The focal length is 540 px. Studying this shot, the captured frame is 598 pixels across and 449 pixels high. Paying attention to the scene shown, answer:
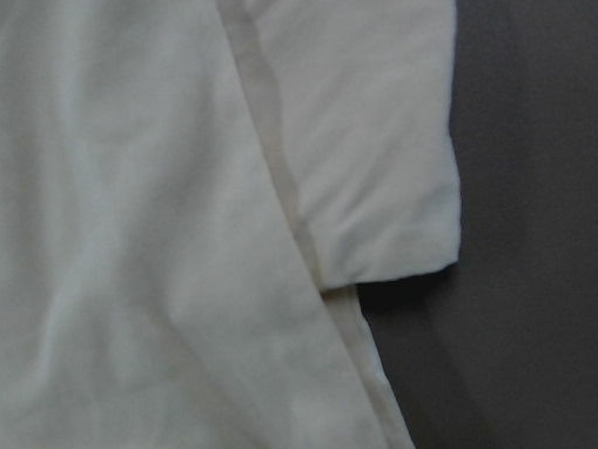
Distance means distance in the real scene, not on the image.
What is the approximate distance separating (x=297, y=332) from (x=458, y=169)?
2.38 inches

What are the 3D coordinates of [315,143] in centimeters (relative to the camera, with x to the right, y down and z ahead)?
(0.4, -2.1, 14.0)

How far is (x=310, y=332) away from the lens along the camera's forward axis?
14.3 centimetres

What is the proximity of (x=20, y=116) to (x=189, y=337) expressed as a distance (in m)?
0.074

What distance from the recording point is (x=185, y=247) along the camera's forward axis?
0.484 feet

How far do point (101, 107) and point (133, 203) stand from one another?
0.027 meters

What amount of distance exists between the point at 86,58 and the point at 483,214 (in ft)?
0.371

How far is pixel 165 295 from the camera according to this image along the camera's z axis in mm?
147

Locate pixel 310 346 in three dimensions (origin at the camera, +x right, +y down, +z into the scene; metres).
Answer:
(0.003, 0.032, 0.144)

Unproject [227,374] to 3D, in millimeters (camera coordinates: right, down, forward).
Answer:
(-19, 40, 146)

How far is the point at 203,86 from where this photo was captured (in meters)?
0.144

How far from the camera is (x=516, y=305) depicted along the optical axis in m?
0.143

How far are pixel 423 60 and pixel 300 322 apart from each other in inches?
2.95

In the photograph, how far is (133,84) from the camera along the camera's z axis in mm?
145

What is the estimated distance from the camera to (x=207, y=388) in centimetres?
14.8

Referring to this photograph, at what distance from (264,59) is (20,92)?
0.217 ft

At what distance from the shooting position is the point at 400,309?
0.480 feet

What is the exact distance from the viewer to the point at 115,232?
0.487 ft
